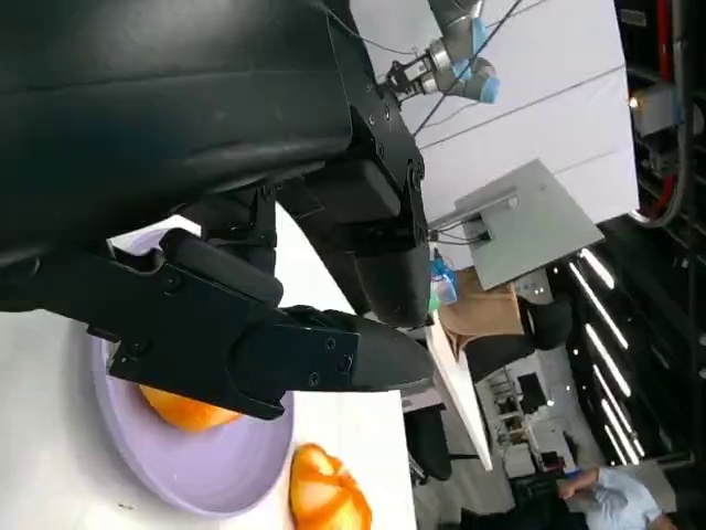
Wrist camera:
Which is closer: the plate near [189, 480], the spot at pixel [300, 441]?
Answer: plate near [189, 480]
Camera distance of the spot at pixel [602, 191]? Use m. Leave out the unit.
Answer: 2.27
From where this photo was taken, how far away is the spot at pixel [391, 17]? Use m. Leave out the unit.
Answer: 1.93
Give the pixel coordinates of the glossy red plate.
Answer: No glossy red plate visible.
